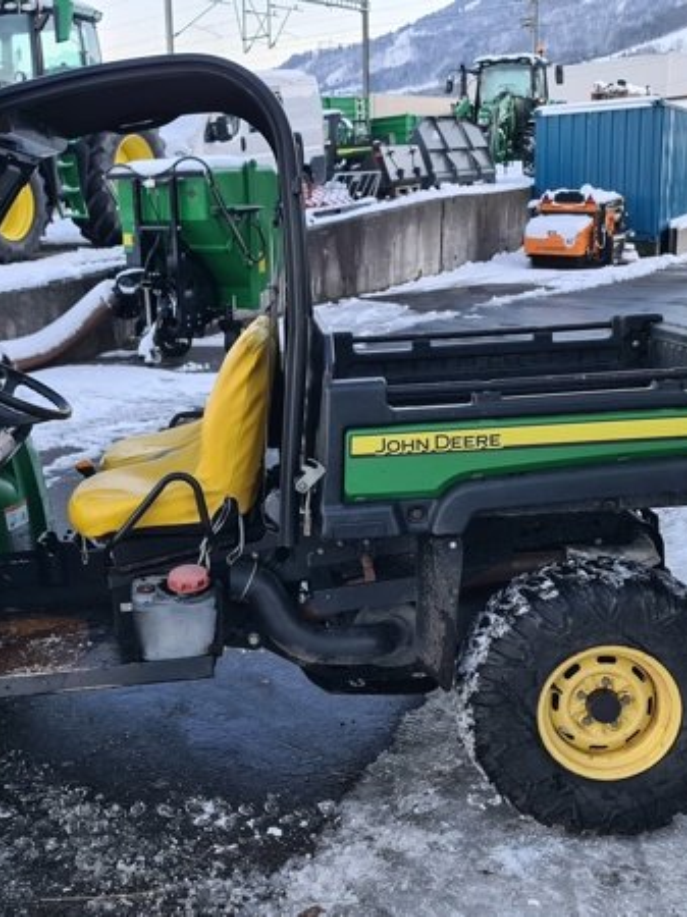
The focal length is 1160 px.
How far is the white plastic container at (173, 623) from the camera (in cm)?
330.1
